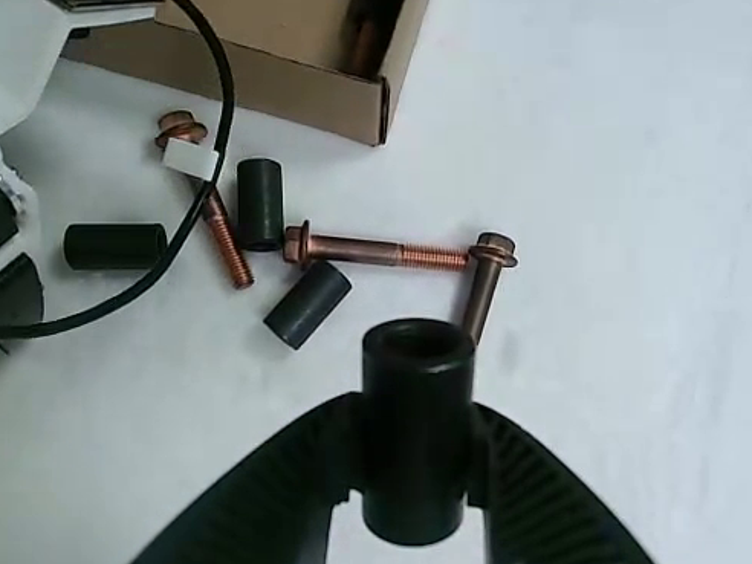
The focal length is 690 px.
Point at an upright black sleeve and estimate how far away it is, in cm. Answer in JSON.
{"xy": [416, 430], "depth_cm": 11.8}
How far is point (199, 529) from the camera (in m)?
0.095
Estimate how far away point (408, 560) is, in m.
0.261
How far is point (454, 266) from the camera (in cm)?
27.4
